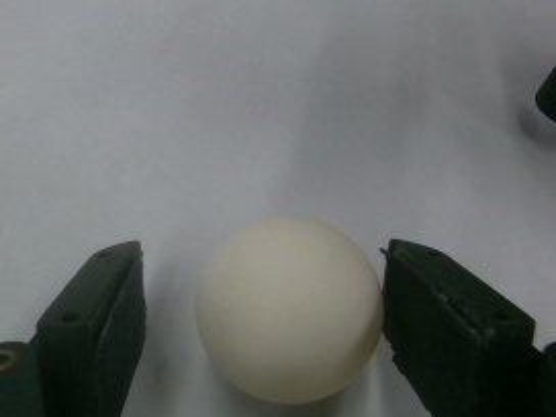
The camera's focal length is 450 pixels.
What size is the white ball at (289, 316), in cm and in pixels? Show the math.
Physical size: about 3.8 cm
Edges: (289, 219), (289, 403)
Size in pixels = 403 - 219 = 184 px
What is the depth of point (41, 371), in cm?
6.5
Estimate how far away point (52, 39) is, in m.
0.175
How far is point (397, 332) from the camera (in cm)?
9.0
